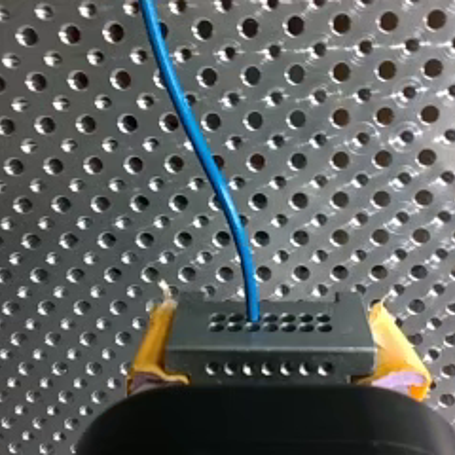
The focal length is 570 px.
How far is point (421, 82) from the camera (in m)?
0.257
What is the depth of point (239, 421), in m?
0.085
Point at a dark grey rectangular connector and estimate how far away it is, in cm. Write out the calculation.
Pixel: (308, 344)
Endpoints: (169, 339), (372, 339)
Apparent size = 372 - 169 = 203 px
Physical size ≈ 4.3 cm
Distance from the camera = focal length * physical size / apparent size = 570 * 4.3 / 203 = 12.1 cm
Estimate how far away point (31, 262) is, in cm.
30.6
